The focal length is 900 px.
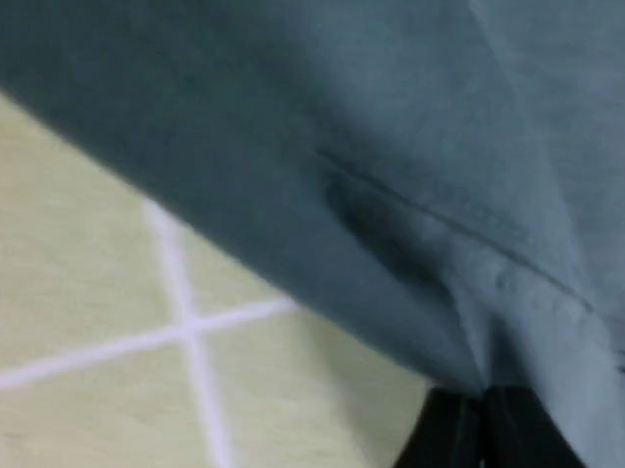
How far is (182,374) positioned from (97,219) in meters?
0.031

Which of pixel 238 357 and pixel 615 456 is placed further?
pixel 615 456

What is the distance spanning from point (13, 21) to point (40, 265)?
0.037 meters

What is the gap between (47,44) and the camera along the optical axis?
127 mm

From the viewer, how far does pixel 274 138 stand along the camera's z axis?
13.7 centimetres

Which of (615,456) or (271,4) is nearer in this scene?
(271,4)

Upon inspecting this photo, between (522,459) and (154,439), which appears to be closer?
(522,459)

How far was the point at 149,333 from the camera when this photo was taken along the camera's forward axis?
0.150 m

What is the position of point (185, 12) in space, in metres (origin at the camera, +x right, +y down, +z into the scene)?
(-0.017, -0.031, 0.128)

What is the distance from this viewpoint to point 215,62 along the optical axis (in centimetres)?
13.2

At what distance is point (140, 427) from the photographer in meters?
0.158

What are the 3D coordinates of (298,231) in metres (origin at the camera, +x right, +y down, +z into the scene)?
(-0.002, 0.000, 0.142)

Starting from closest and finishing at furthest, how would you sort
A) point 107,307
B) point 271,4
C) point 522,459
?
point 522,459 → point 271,4 → point 107,307

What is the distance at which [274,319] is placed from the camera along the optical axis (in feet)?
0.503

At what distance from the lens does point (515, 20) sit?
0.445ft

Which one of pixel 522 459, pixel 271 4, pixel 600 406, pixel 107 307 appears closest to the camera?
pixel 522 459

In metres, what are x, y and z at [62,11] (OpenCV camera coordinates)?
(-0.033, -0.030, 0.125)

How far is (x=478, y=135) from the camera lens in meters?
0.140

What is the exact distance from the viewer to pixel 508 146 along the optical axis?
143mm

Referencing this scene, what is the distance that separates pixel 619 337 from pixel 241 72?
0.292 feet

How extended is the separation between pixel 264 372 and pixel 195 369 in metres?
0.012
